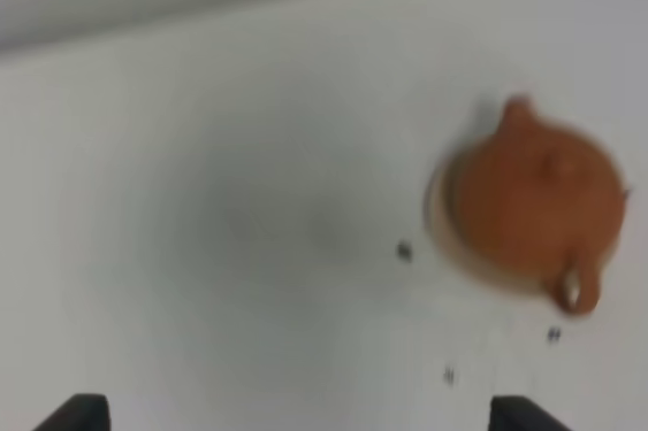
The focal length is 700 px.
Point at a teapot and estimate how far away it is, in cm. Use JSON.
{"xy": [538, 199], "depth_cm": 35.6}
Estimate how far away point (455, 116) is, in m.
0.438
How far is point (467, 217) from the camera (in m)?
0.380
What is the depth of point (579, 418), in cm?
37.7
